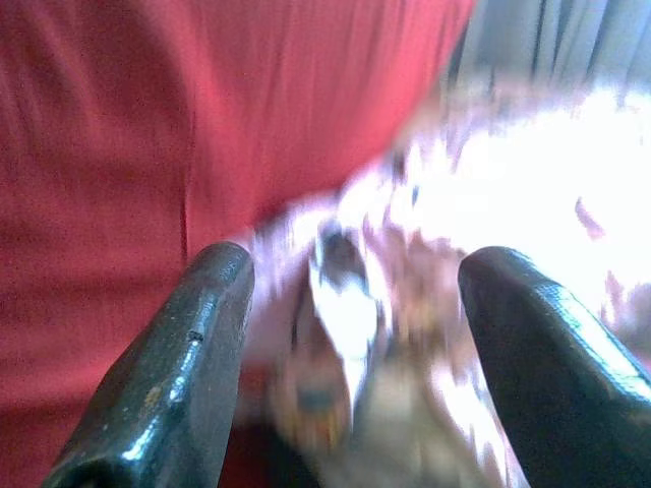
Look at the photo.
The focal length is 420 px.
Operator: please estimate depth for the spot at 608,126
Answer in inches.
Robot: Somewhere near 42.3in.
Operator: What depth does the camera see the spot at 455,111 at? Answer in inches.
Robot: Around 45.8in.
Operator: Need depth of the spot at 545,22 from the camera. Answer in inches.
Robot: Depth: 53.1in.
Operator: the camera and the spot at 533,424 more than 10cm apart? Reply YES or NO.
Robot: NO.
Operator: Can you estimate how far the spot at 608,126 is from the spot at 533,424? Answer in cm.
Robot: They're about 128.0cm apart.
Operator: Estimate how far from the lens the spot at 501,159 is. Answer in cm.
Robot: Around 94.5cm.
